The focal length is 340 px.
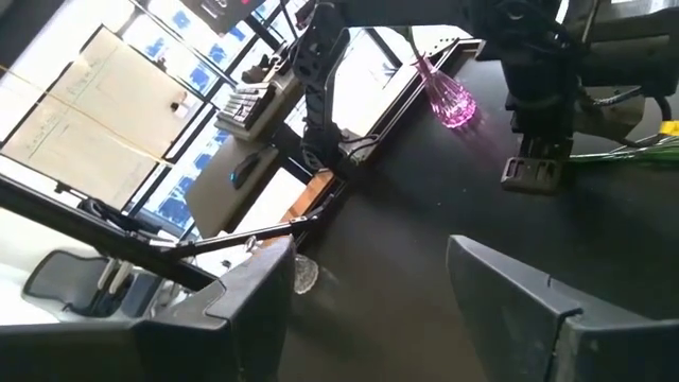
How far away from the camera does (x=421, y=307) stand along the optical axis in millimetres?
471

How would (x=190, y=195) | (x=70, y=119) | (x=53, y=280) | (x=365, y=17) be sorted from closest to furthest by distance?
(x=365, y=17), (x=190, y=195), (x=70, y=119), (x=53, y=280)

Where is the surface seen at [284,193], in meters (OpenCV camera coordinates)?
(-0.185, 0.007, 1.047)

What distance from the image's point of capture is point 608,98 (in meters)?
0.333

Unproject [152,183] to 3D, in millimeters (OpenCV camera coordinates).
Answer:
(-1716, -75, 3036)

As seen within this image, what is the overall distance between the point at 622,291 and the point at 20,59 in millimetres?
3817

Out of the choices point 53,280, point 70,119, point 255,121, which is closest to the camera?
point 255,121

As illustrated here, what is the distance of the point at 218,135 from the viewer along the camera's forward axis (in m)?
3.172

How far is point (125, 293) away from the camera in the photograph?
8.852 feet

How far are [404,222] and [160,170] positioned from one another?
118.43 inches

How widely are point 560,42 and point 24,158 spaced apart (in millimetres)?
3506

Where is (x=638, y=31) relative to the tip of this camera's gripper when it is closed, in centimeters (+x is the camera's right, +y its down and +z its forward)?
(21.3, -14.1, 15.2)

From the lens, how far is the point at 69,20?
107.37 inches

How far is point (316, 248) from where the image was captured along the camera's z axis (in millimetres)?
726

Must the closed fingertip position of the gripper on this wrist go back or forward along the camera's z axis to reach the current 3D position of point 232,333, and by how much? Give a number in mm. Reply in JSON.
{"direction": "back", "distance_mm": 52}

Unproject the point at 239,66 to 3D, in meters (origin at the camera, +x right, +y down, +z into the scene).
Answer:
(-1.025, -1.204, 3.302)

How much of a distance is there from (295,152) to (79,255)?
10.312 ft

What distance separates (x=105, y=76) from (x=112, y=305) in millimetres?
1885

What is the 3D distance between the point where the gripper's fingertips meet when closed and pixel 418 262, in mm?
429

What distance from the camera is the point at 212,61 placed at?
3.161 meters

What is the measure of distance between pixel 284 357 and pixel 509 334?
24.04 inches

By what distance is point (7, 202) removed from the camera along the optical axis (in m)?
0.508

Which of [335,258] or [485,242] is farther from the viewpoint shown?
[335,258]

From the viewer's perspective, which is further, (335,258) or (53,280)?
(53,280)

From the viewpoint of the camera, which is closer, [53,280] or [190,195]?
[190,195]

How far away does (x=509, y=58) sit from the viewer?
1.023 feet

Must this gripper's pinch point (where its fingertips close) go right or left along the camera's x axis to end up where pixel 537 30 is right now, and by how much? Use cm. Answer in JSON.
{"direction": "right", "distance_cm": 14.4}
